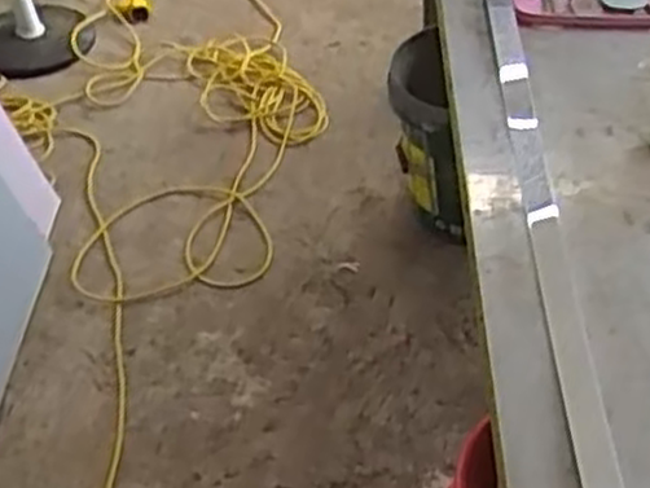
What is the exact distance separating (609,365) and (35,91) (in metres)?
1.731

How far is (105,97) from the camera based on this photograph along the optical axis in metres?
2.223

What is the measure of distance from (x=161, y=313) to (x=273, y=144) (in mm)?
458

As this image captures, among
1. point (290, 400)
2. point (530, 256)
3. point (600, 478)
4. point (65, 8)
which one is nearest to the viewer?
point (600, 478)

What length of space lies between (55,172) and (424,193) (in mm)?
759

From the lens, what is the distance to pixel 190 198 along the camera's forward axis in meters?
1.948

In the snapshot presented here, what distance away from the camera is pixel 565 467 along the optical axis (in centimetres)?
60.9

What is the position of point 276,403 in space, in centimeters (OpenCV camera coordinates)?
(-7.7, 25.9, 160.4)

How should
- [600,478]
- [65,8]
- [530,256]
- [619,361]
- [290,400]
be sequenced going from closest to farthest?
1. [600,478]
2. [619,361]
3. [530,256]
4. [290,400]
5. [65,8]

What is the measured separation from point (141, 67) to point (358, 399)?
3.542ft

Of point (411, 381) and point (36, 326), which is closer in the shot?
point (411, 381)

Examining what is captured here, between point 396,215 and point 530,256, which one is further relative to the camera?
point 396,215

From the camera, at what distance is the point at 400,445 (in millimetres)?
1498

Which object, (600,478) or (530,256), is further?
(530,256)

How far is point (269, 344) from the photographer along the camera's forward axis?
170.4cm

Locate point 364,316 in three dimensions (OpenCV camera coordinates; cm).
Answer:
(7.1, 12.9, 173.8)

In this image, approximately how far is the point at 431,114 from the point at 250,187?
0.503 m

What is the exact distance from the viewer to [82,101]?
2.192 meters

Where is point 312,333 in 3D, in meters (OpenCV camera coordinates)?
(-0.020, 0.155, 1.708)

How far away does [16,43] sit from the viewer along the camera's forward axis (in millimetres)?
2322

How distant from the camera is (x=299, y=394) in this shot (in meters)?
1.617

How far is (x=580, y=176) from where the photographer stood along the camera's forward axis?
0.816 meters

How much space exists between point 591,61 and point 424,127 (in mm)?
743
